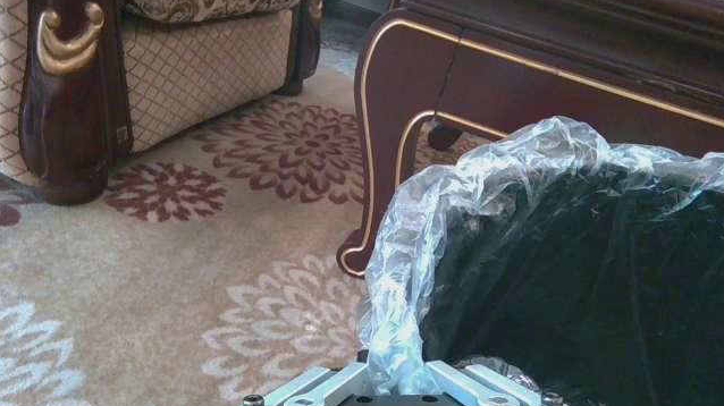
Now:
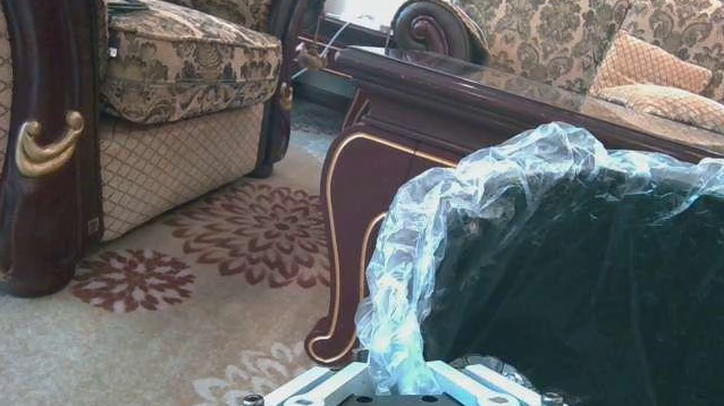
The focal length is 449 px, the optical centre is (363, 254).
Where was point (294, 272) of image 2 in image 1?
[325, 188]
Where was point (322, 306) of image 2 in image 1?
[355, 221]
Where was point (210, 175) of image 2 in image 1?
[238, 88]
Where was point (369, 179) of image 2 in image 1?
[408, 74]
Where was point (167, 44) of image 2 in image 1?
out of view
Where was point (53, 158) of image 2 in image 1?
[76, 55]
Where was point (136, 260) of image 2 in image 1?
[167, 173]
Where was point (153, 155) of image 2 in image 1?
[179, 62]
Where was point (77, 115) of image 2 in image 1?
[96, 7]
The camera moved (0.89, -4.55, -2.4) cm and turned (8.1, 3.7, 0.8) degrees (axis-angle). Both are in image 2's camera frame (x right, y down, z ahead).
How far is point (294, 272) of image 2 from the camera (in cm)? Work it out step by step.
Same point in image 1: (325, 188)
Lens distortion: small
With the camera's turn undone = (325, 188) rotated by (-8.1, -3.7, -0.8) degrees = (296, 252)
Disparity in y = 252 - 272 = -20 px
Pixels from centre = 252 - 254 = -2 px
Depth = (focal length * move down - pixels from centre * move ahead) / disparity = (449 * (-4.55) - (-2) * (-2.4)) / (-20) = (-2042.95 - 4.8) / (-20) = -2047.75 / (-20) = 102.4 cm
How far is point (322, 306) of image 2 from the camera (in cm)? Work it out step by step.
Same point in image 1: (355, 221)
Lens distortion: small
With the camera's turn undone = (355, 221) rotated by (-8.1, -3.7, -0.8) degrees = (326, 285)
Disparity in y = 285 - 306 = -21 px
Pixels from centre = 285 - 254 = 31 px
Depth = (focal length * move down - pixels from centre * move ahead) / disparity = (449 * (-4.55) - 31 * (-2.4)) / (-21) = (-2042.95 - (-74.4)) / (-21) = -1968.55 / (-21) = 93.7 cm
